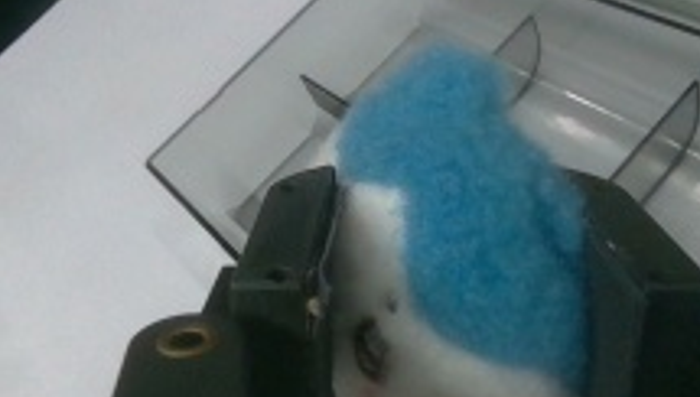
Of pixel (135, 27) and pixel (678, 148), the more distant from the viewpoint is pixel (135, 27).
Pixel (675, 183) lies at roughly 20.2 cm from the camera.
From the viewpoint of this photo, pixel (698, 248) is 18.9 cm away.
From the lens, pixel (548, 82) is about 23.8 cm away.
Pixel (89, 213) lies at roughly 30.7 cm from the camera.
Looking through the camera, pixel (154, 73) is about 34.3 cm away.
